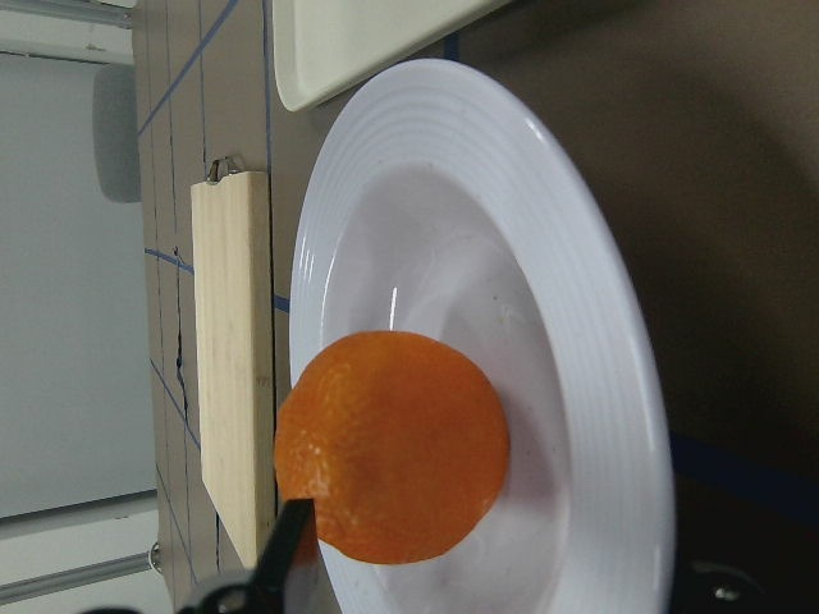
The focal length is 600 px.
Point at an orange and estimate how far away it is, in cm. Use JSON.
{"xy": [398, 448], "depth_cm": 15.7}
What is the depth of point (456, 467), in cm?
16.2
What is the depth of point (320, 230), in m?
0.258
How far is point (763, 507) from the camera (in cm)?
12.4
